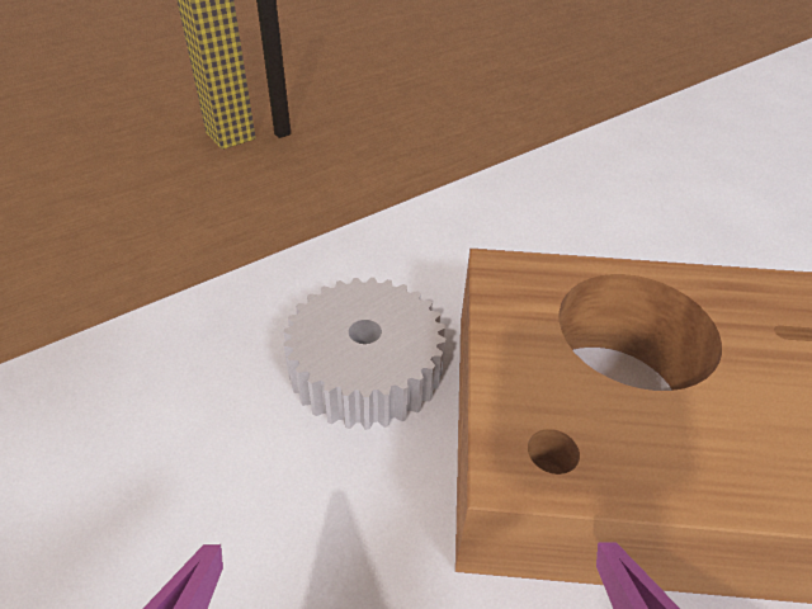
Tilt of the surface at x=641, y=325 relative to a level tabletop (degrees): 90
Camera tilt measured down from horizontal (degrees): 45
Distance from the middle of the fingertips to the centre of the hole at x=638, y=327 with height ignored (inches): 4
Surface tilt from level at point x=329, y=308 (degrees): 0
